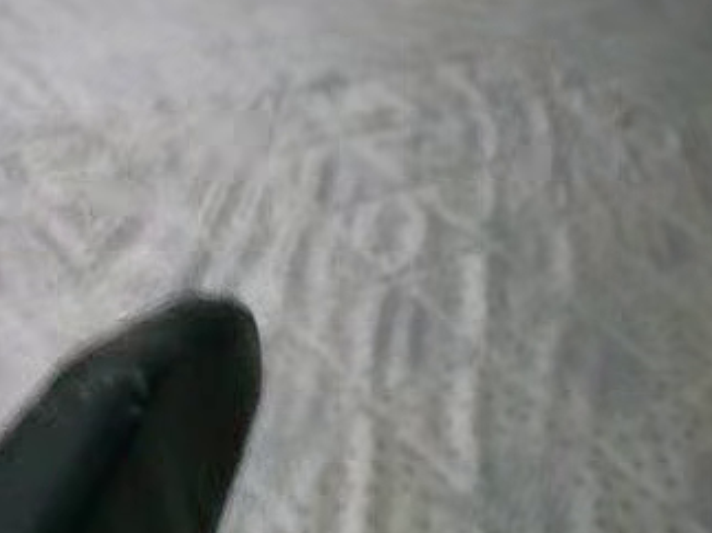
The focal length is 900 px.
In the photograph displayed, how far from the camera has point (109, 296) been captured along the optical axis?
62.5cm

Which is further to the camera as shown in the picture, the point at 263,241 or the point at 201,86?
the point at 201,86

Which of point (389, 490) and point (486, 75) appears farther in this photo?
point (486, 75)

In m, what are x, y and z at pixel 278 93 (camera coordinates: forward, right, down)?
(0.880, -0.072, -0.164)

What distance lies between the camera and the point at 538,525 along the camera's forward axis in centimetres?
50.3

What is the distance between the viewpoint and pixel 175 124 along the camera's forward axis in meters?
0.81

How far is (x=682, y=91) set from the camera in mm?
1003

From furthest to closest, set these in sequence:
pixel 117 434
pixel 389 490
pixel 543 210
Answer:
pixel 543 210 → pixel 389 490 → pixel 117 434

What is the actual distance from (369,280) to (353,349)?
0.252 feet

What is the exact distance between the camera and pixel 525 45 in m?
1.05

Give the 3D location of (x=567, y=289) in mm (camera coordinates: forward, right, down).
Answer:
(685, 164, 18)

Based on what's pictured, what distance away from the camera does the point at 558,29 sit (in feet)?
3.61

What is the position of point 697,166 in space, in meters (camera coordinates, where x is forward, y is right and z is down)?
(0.872, 0.344, -0.102)

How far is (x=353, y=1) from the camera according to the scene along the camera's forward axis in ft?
3.57

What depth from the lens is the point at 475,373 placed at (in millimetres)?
599

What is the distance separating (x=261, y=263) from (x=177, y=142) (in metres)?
0.18

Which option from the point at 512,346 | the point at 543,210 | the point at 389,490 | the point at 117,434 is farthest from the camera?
the point at 543,210

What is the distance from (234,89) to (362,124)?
12.7cm

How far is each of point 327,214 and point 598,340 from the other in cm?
23.8

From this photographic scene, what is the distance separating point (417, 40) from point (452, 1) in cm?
14.8

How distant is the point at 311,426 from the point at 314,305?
11.3 cm

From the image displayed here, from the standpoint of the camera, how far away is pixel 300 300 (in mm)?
641

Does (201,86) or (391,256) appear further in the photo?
(201,86)
